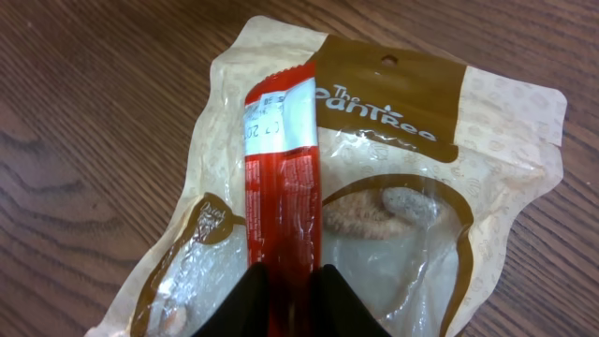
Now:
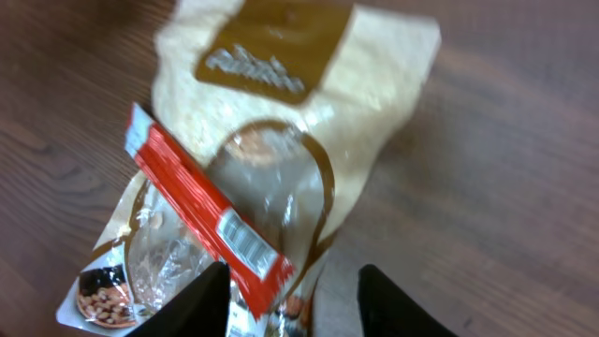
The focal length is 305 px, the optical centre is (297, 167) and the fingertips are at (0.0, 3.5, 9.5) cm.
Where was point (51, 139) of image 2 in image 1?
[47, 131]
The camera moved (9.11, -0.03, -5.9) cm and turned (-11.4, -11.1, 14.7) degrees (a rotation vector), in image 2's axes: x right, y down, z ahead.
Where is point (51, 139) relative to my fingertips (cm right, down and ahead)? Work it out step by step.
In image 1: (47, 131)
Lens distortion: small
Without the rotation = (47, 131) rotated by (11.4, 11.1, -14.7) degrees = (121, 129)
Shift in x = 121 - 51 = 70 px
Pixels from centre = 121 - 297 = -176 px
Depth = (focal length * move right - pixels from centre * move ahead) / shift = (305 * 9.11 - (-176) * (-5.9)) / 70 = (2778.55 - 1038.4) / 70 = 1740.15 / 70 = 24.9 cm
Right of the camera ≈ -20.4 cm
Down from the camera ≈ -2.3 cm
Offset = (right, down, depth) - fingertips = (-20.4, -2.3, 24.9) - (0.0, 3.5, 9.5) = (-20.4, -5.8, 15.4) cm
Is that point where the fingertips would close? no
